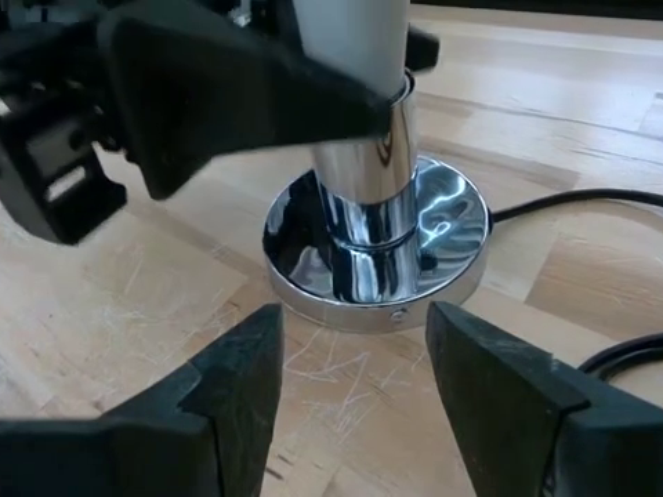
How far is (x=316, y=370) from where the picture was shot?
0.172m

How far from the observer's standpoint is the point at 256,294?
20.3cm

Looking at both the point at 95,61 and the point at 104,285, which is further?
the point at 104,285

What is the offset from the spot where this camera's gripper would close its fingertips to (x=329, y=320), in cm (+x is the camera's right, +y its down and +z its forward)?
(-0.9, 1.1, 7.2)

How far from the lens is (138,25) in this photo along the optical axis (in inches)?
4.64

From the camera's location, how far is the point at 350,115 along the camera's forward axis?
13.1cm

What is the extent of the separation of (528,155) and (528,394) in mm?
199

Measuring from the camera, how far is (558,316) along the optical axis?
17.2 centimetres

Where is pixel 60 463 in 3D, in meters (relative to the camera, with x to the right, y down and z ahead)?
(-0.022, 0.017, 0.035)

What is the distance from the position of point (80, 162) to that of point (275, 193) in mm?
126

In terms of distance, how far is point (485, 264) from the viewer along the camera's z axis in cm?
19.2

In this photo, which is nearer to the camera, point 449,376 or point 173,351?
point 449,376

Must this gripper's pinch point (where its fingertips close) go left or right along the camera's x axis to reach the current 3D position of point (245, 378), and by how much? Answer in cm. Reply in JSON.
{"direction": "left", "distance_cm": 2.2}

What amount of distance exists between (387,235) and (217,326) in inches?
3.26

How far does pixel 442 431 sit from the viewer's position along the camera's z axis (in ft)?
0.492

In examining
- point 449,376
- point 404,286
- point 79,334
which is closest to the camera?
point 449,376

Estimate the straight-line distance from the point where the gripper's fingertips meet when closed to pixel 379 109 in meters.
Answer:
0.062

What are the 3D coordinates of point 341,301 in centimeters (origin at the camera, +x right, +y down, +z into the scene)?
(0.4, 2.0, 17.1)

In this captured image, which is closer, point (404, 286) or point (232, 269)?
point (404, 286)

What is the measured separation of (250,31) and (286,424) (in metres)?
0.128

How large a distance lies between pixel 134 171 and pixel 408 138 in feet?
0.665

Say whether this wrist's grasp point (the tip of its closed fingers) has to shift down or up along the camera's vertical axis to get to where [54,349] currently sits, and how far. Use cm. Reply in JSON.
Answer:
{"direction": "down", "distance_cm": 2.7}

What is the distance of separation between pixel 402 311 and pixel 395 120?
0.229 feet

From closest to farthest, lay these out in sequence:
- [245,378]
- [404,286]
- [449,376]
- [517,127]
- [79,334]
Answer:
[245,378] < [449,376] < [404,286] < [79,334] < [517,127]

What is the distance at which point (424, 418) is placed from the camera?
154 mm

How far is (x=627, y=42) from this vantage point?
1.000 feet

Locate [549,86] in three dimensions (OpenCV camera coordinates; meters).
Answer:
(0.136, -0.101, 0.283)
